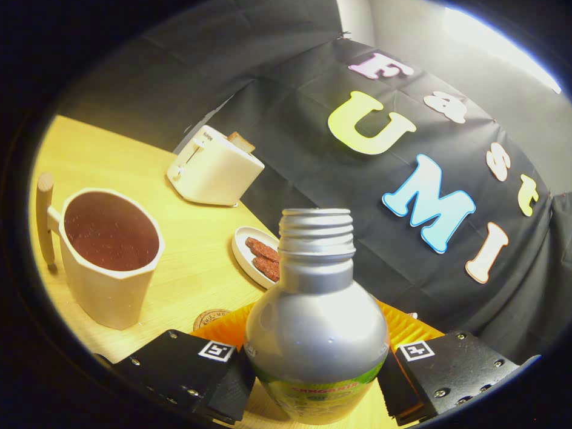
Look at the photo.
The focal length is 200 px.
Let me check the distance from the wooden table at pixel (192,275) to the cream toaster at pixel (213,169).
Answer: Approximately 241 mm
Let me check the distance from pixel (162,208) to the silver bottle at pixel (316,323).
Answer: Approximately 356 mm
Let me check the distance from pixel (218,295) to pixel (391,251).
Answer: Approximately 568 mm
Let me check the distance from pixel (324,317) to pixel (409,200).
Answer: Approximately 671 mm
